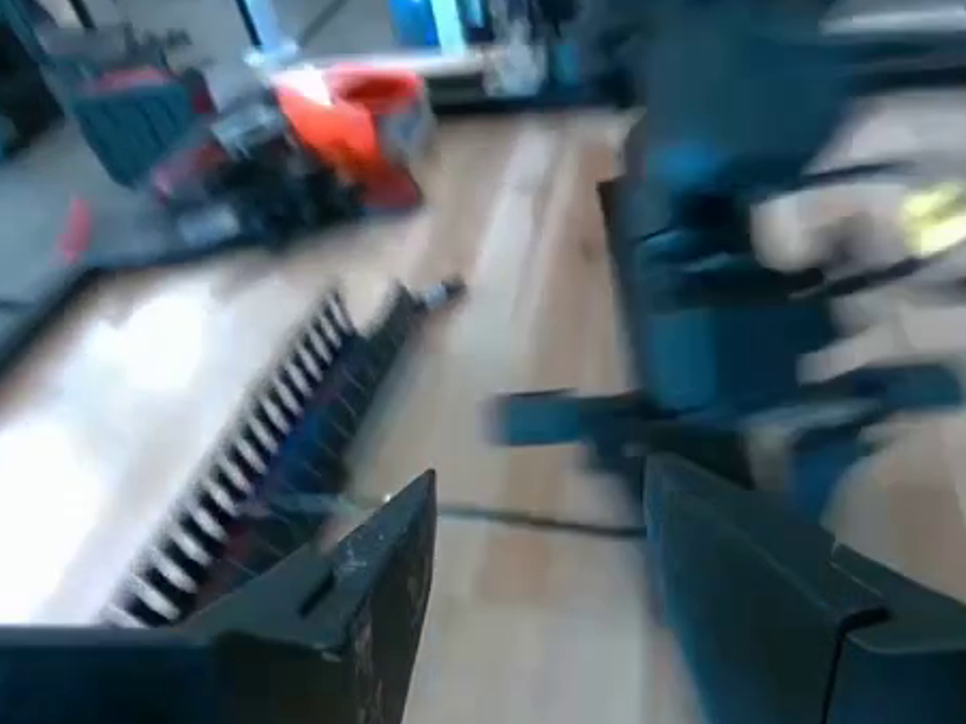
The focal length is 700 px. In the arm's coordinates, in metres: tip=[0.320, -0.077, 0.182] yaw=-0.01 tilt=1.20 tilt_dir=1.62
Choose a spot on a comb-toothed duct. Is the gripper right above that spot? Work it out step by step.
Comb-toothed duct: at (273, 440)
Where the gripper would land: below the image
Offset right in the image ≈ -0.146 m
Offset up in the image ≈ 0.180 m
Image right, in the arm's axes = (cos(yaw), sin(yaw)) = (cos(-0.01), sin(-0.01)) = (1.000, -0.010)
Image up, in the arm's axes = (-sin(yaw), cos(yaw)) = (0.010, 1.000)
Move = offset right × image right + offset up × image up = -0.146 × (1.000, -0.010) + 0.180 × (0.010, 1.000) = (-0.144, 0.181) m
Target = tip + move = (0.320, -0.077) + (-0.144, 0.181) = (0.176, 0.104) m
Distance to move = √((-0.144)² + 0.181²) = 0.231 m
Lined up (within 0.02 m)? 0.231 ≥ 0.02, so no
